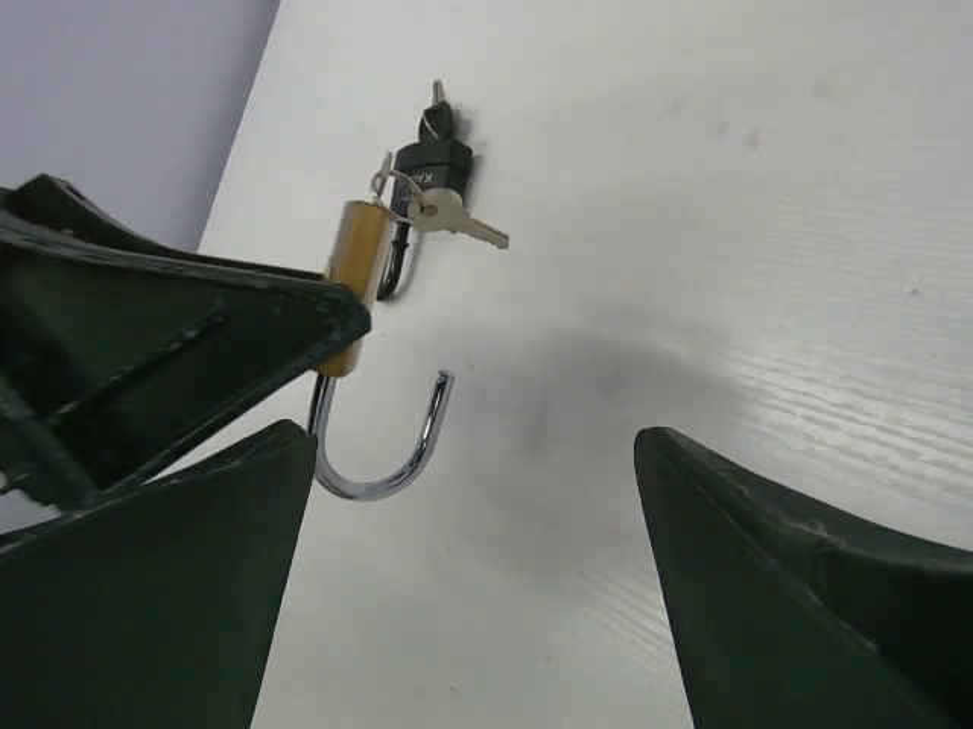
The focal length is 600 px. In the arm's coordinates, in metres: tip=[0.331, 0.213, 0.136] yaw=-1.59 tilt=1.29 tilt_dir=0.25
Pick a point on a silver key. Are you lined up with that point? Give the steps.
Silver key: pixel (437, 211)
Spot straight below the gripper: (693, 479)
Error right in the picture ≈ -0.025 m
Error up in the picture ≈ 0.078 m
Picture right, in the arm's axes = (cos(yaw), sin(yaw)) = (cos(-1.59), sin(-1.59)) = (-0.019, -1.000)
Picture up, in the arm's axes = (-sin(yaw), cos(yaw)) = (1.000, -0.019)
Move = error right × picture right + error up × picture up = -0.025 × (-0.019, -1.000) + 0.078 × (1.000, -0.019) = (0.078, 0.024) m
Goal = tip + move = (0.331, 0.213) + (0.078, 0.024) = (0.409, 0.237) m
Length of the move = √(0.078² + 0.024²) = 0.082 m
Lined up (within 0.02 m)? 0.082 ≥ 0.02, so no
